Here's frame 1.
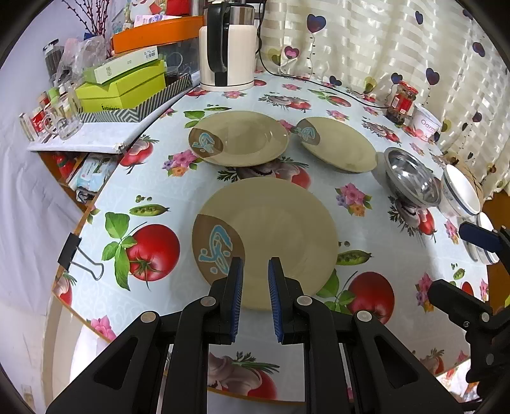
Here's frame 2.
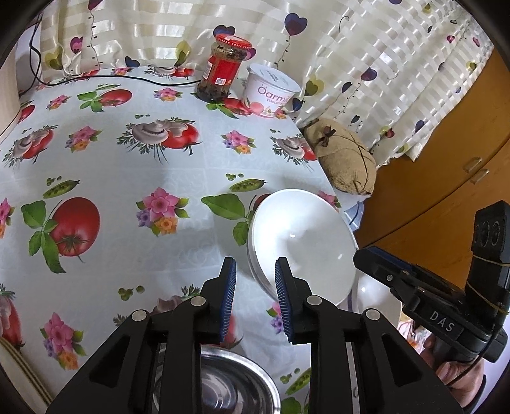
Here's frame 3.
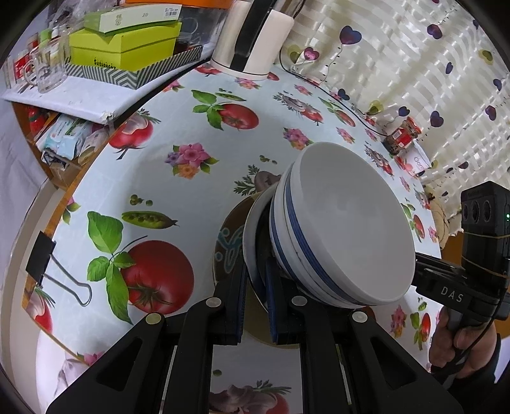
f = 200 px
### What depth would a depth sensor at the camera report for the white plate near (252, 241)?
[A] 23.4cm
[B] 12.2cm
B

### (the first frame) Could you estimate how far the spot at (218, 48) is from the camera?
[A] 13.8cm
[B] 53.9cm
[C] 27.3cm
C

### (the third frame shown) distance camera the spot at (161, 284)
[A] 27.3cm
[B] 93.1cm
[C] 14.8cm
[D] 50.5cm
C

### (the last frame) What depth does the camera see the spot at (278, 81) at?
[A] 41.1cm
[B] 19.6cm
A

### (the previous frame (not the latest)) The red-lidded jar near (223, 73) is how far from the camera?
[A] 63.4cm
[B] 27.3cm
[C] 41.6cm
B

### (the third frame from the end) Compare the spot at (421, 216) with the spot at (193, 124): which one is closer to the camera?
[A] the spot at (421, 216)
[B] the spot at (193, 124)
A

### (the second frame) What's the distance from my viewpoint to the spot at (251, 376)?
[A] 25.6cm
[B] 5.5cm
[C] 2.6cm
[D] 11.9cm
D

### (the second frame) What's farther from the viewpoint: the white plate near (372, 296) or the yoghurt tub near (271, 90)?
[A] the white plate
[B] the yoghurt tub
B

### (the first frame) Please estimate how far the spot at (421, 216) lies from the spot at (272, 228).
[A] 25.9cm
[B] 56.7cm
A

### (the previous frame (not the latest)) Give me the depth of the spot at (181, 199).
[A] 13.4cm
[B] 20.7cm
B

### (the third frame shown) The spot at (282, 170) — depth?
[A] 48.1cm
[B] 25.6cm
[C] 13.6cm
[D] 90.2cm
B

